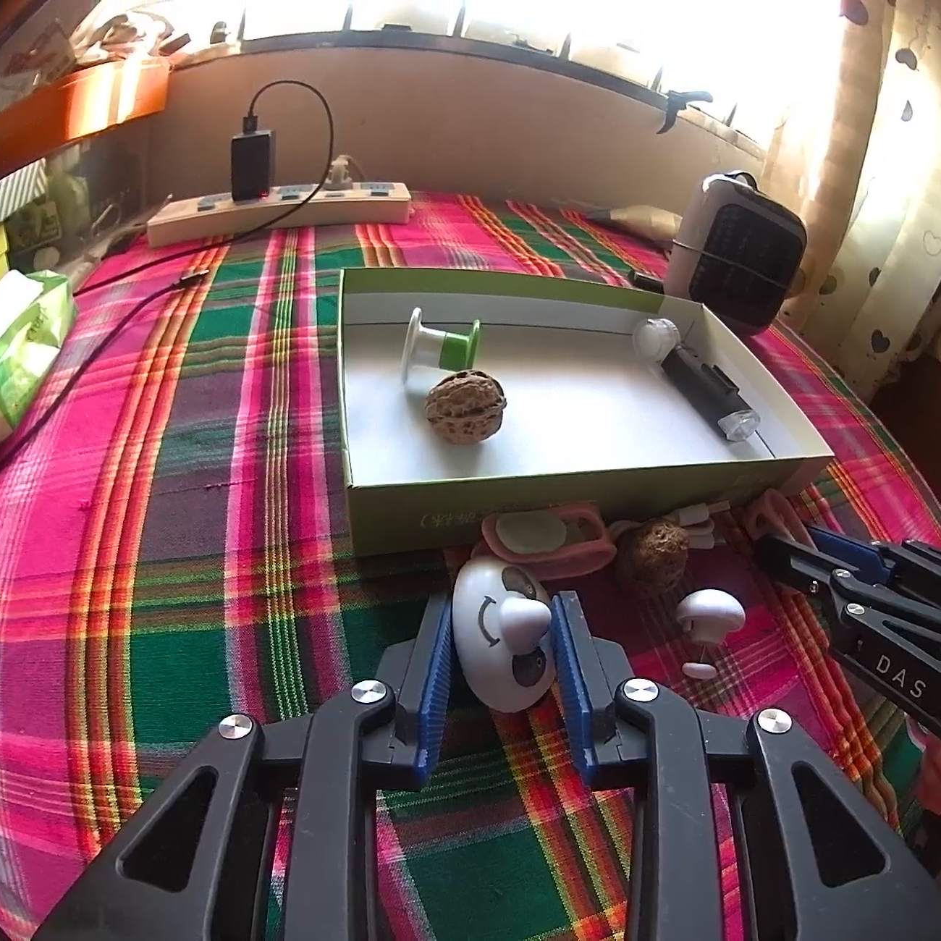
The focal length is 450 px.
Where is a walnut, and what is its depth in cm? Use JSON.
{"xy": [466, 403], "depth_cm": 16.3}
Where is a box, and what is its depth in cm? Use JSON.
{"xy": [595, 423], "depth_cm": 21.0}
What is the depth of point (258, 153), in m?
0.261
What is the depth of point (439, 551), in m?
0.149
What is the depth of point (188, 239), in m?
0.277
